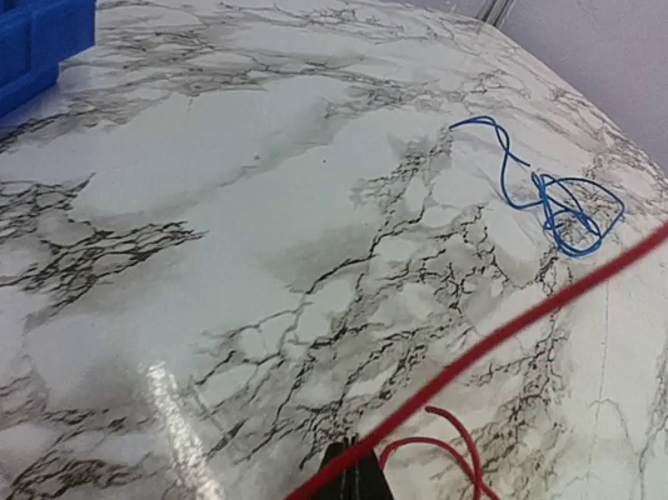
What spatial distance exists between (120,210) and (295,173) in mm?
82

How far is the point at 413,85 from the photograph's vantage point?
0.304m

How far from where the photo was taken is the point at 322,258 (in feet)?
0.547

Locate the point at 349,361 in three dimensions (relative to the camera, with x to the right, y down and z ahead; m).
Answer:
(0.005, 0.038, 0.140)

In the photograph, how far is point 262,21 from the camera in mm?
308

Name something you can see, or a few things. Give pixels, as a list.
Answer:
- red cable [526,316]
- loose blue cable [553,198]

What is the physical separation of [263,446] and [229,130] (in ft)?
0.492

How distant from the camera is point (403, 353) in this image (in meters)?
0.149

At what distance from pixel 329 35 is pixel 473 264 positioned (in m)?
0.240

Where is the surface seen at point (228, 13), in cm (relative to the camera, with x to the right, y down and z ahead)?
(-8.8, -19.3, 30.2)

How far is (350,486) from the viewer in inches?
2.85

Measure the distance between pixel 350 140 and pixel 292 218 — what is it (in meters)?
0.073

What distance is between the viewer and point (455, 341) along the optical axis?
159 millimetres

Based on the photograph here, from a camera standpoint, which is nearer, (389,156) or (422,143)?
(389,156)

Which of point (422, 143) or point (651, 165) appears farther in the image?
point (651, 165)

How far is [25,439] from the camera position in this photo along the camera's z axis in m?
0.090

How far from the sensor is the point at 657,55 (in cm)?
42.3

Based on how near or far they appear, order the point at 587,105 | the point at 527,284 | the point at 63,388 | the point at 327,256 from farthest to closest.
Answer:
the point at 587,105 > the point at 527,284 > the point at 327,256 > the point at 63,388
